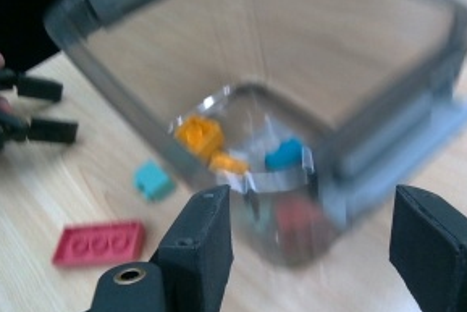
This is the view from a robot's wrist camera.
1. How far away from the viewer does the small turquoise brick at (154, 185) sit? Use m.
about 0.282 m
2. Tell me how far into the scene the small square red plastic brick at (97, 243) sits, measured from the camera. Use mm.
about 265 mm
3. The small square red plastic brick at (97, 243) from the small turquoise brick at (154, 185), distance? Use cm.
about 6.0 cm
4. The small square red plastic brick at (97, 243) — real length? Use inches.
about 2.6 in
